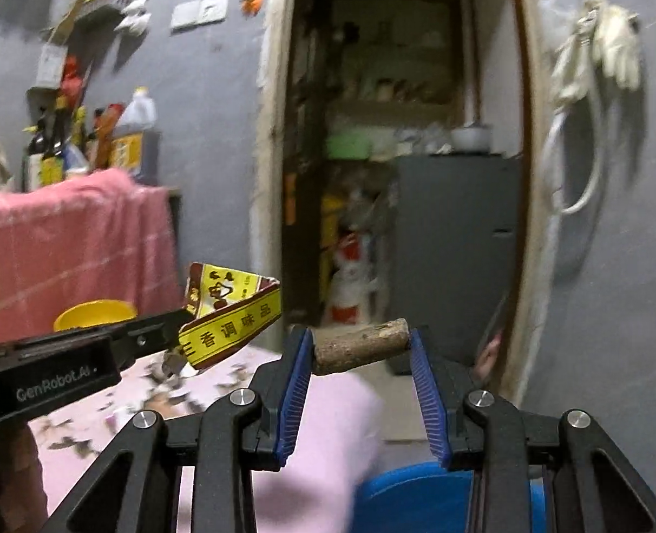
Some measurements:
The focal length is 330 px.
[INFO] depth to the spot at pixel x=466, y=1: 146.2cm
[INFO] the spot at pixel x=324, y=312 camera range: 178.3cm
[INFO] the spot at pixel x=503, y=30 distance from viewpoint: 108.8cm
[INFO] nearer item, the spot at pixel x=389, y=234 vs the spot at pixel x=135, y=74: the spot at pixel x=135, y=74
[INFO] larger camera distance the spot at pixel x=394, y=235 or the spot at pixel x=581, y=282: the spot at pixel x=394, y=235
